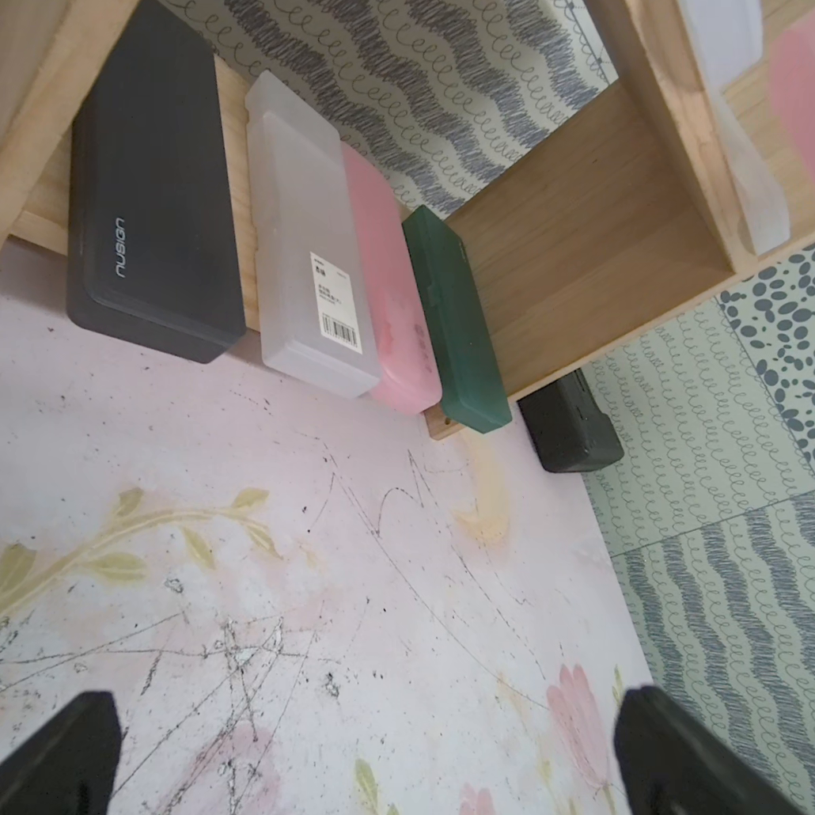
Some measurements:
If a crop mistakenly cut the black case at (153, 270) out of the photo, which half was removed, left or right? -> left
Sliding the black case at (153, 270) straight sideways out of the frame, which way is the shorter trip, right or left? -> left
